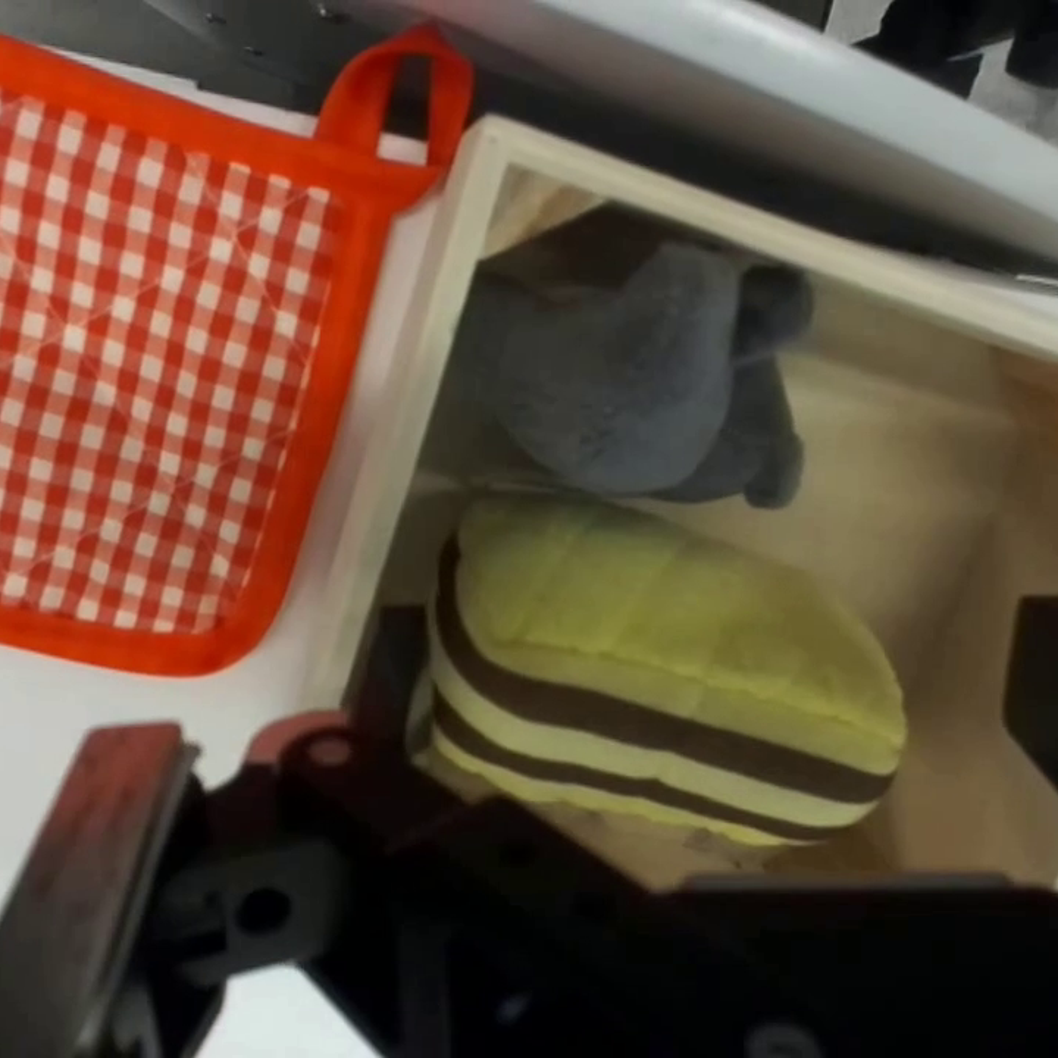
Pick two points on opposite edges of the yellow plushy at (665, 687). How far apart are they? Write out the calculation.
True size ≈ 4.9 cm
Edge pixels: (639, 817), (697, 535)
Size in the image = sqrt((697 - 639)^2 + (817 - 535)^2) = 288 px
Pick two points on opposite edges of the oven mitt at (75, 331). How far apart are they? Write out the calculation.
True size ≈ 10.6 cm
Edge pixels: (44, 654), (101, 72)
Size in the image = sqrt((101 - 44)^2 + (654 - 72)^2) = 585 px
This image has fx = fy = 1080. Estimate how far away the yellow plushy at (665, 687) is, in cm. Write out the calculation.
Depth = focal length * true size / size in the image = 1080 * 4.9 / 288 = 18.4 cm
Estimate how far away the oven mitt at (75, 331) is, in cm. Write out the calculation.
Depth = focal length * true size / size in the image = 1080 * 10.6 / 585 = 19.6 cm
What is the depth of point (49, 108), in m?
0.183
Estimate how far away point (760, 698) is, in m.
0.175
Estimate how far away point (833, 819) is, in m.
0.183
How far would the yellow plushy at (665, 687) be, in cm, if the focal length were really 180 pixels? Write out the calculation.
Depth = focal length * true size / size in the image = 180 * 4.9 / 288 = 3.1 cm
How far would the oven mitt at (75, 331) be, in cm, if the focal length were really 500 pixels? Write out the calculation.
Depth = focal length * true size / size in the image = 500 * 10.6 / 585 = 9.1 cm
